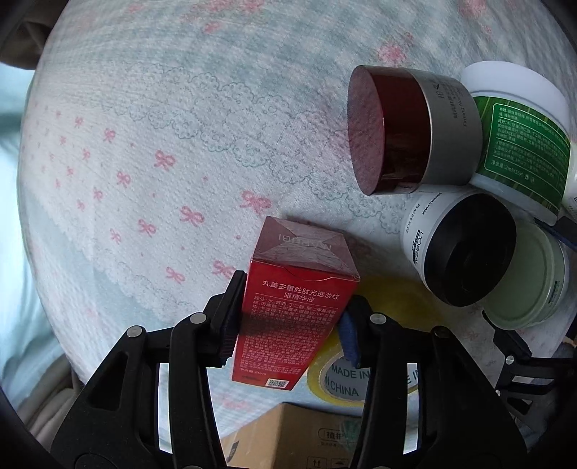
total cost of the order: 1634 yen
Question: I'm wondering how far the red carton at 296,310 is from the point at 403,154. A rough figure will do. Tell me briefly.
Answer: Close to 65 mm.

Question: Say the depth of the red carton at 296,310. A rough figure will do. Tell me briefly.
Answer: Maybe 78 mm.

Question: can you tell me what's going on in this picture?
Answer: a black two-fingered gripper is around a small red box above a pale cloth with pink bows, with several jars and containers off to the right.

Question: depth of the point at 132,297 relative to the point at 241,321, how much more
A rough figure will do. Tell me briefly.
Answer: About 44 mm further away.

Question: Estimate the real-world distance between the point at 132,297 and the point at 339,290. A rough figure will do. Answer in a sentence.
Answer: They're about 145 mm apart.

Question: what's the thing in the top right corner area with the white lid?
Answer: a jar with a green label

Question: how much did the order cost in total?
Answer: 1634 yen

